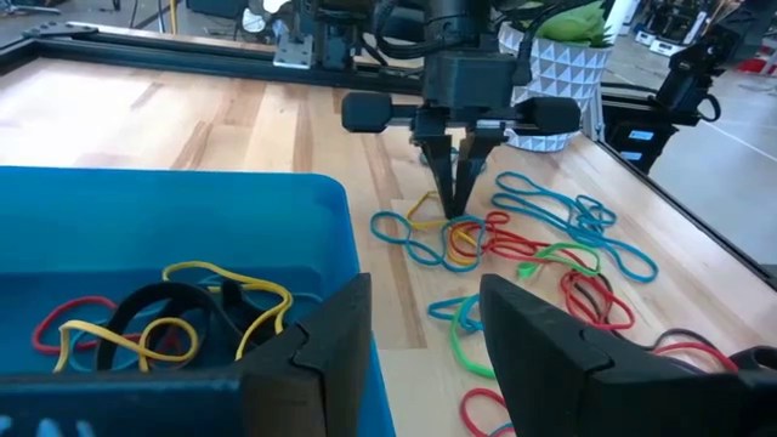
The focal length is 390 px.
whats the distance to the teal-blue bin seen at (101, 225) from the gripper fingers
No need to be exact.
About 8in

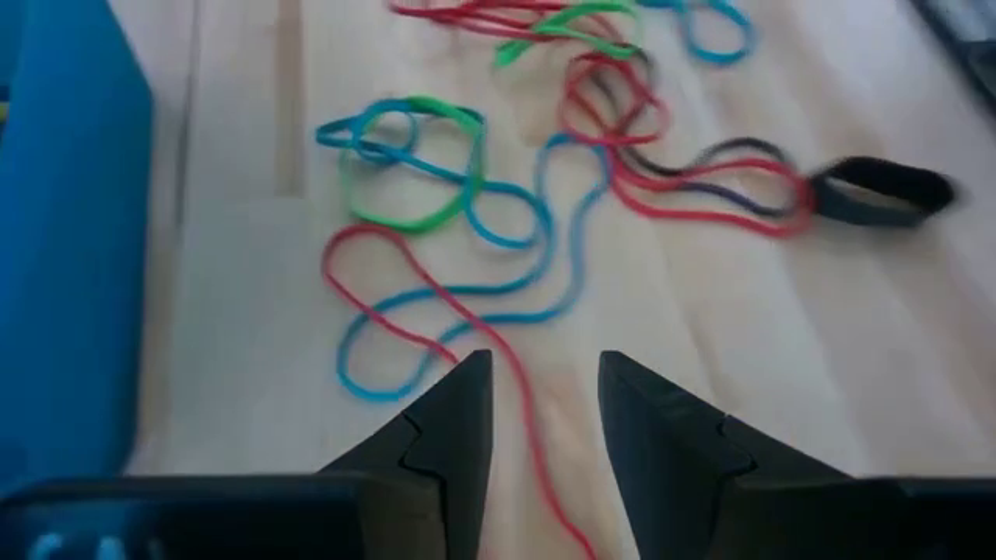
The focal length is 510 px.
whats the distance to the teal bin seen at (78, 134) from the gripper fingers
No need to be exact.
About 6in

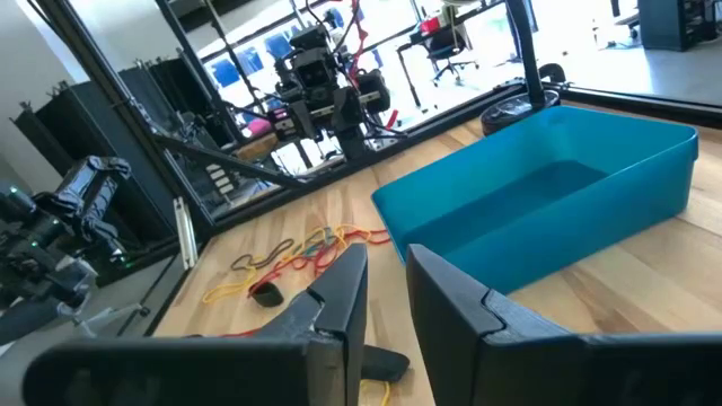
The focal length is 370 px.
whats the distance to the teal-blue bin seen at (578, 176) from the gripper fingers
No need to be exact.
About 15in

